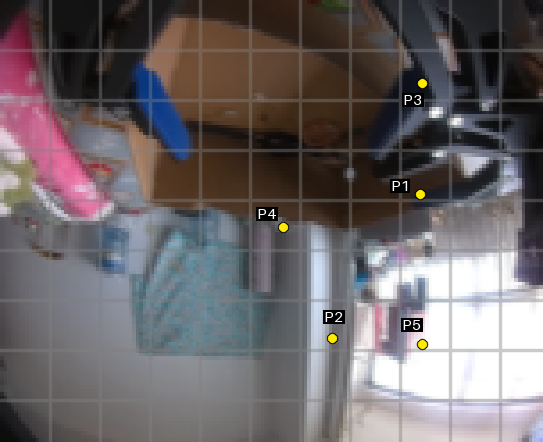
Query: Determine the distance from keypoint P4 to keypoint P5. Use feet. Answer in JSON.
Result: {"answer_ft": 7.3}
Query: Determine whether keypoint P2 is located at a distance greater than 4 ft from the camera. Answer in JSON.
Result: {"answer": true}
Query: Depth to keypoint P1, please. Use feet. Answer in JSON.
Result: {"answer_ft": 0.6}
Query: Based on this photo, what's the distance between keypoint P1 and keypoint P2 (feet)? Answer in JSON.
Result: {"answer_ft": 7.4}
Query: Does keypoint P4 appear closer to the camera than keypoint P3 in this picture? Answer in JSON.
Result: {"answer": false}
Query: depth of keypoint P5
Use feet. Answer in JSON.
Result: {"answer_ft": 5.9}
